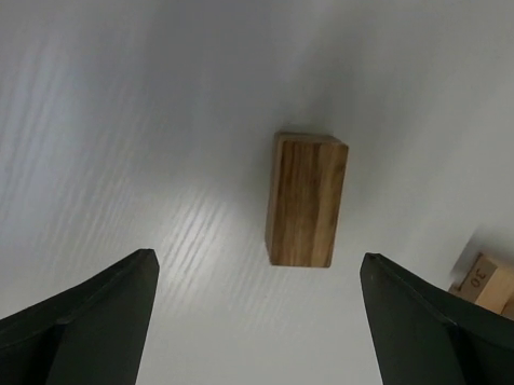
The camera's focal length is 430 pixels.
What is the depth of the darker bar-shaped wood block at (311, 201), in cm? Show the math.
Real size: about 3.2 cm
Endpoints: (270, 197), (339, 204)
Size in pixels = sqrt((339 - 270)^2 + (204 - 197)^2) = 69 px
Depth = focal length * real size / size in pixels = 430 * 3.2 / 69 = 19.9 cm
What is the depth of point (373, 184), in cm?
22.1
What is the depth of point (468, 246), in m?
0.237
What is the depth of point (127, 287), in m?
0.120
